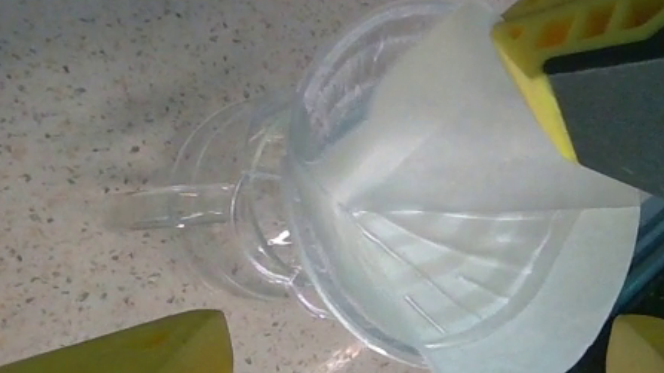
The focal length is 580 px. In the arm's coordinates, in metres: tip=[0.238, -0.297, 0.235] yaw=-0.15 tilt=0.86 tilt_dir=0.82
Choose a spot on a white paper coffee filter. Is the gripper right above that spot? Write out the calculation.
White paper coffee filter: pixel (455, 207)
Going straight down, the gripper lands at: (166, 282)
Gap right in the image ~ 0.051 m
Gap up in the image ~ 0.028 m
Image right, in the arm's axes = (cos(yaw), sin(yaw)) = (cos(-0.15), sin(-0.15)) = (0.989, -0.149)
Image up, in the arm's axes = (-sin(yaw), cos(yaw)) = (0.149, 0.989)
Move = gap right * image right + gap up * image up = 0.051 * (0.989, -0.149) + 0.028 * (0.149, 0.989) = (0.055, 0.020) m
New position = tip + move = (0.238, -0.297) + (0.055, 0.020) = (0.293, -0.277) m
Length of the move = sqrt(0.055**2 + 0.020**2) = 0.059 m
Lined up (within 0.02 m)? 0.059 >= 0.02, so no
